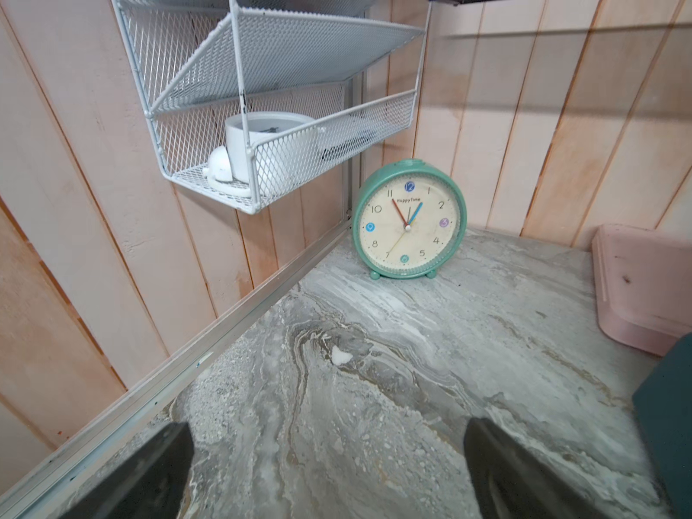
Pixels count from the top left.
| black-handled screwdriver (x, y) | Not found |
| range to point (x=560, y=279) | 352 mm |
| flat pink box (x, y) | (x=647, y=288) |
